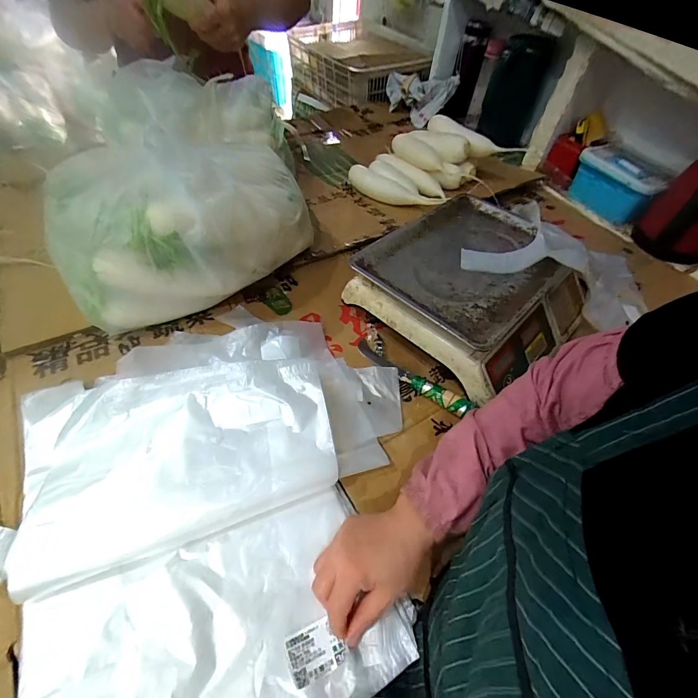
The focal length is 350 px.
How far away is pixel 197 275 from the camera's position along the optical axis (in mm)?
486

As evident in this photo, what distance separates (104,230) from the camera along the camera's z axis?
0.430m

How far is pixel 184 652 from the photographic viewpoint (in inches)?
12.13

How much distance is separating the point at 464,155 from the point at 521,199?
0.621 ft

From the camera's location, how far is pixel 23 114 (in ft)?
4.686

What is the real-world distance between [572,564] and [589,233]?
894 millimetres

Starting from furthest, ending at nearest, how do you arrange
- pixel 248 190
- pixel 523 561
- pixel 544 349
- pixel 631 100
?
pixel 631 100 → pixel 544 349 → pixel 248 190 → pixel 523 561

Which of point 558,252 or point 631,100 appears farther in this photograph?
point 631,100

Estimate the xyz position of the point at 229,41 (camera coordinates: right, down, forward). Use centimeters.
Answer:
(-26.3, -67.8, 77.2)

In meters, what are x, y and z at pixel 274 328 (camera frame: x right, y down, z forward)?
(-0.113, -0.031, 0.528)

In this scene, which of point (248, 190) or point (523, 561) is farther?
point (248, 190)

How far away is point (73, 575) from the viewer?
0.317 metres

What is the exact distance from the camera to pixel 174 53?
712 millimetres

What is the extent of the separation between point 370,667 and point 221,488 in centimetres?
21.5

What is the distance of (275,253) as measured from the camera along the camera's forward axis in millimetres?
586

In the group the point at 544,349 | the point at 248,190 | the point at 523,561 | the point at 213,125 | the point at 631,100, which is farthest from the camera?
the point at 631,100

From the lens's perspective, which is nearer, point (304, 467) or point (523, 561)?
point (523, 561)

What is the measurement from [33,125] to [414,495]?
2.092 meters

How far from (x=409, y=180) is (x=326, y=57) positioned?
70.3 cm

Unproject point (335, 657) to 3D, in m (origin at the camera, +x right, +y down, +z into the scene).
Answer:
(-0.012, 0.282, 0.319)

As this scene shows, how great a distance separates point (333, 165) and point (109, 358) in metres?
0.732

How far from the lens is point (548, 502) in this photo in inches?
8.08

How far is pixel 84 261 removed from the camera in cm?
44.5
